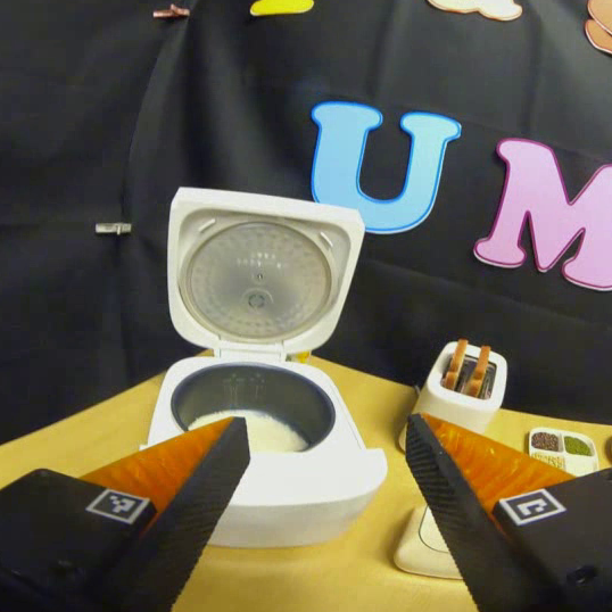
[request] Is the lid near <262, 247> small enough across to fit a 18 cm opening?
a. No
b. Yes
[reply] a. No
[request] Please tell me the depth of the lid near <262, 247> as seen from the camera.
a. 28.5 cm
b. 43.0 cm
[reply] b. 43.0 cm
